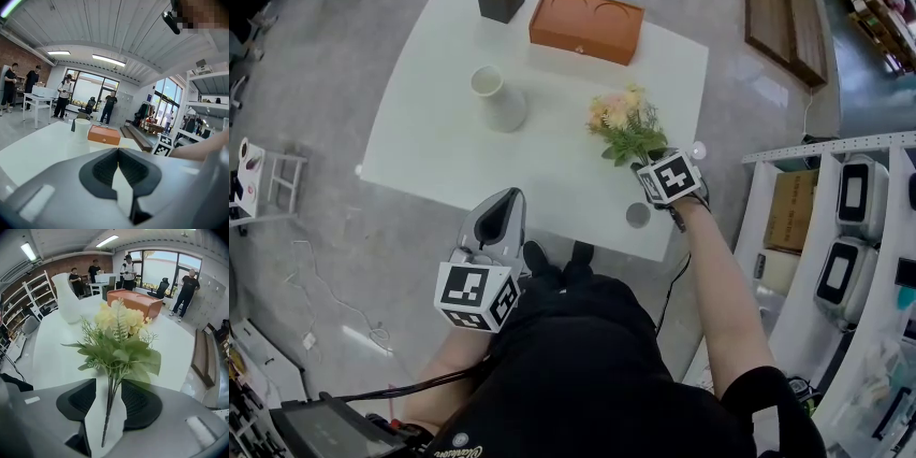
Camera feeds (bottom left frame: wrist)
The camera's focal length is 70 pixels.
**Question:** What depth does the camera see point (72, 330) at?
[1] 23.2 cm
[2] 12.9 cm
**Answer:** 1

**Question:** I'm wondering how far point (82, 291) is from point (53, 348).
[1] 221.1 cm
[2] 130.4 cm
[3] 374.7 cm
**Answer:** 3

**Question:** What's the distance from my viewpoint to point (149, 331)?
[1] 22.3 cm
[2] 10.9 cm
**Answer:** 1

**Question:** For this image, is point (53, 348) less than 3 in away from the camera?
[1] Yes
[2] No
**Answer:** 2

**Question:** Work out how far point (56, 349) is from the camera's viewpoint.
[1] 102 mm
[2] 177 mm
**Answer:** 2

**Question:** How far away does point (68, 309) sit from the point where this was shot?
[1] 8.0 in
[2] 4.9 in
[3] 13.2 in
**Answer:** 1

